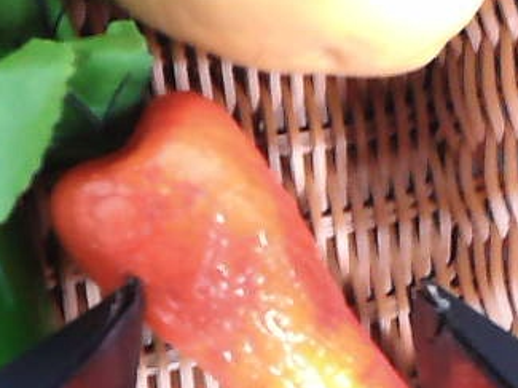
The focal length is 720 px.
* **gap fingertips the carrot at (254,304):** 1.0 cm
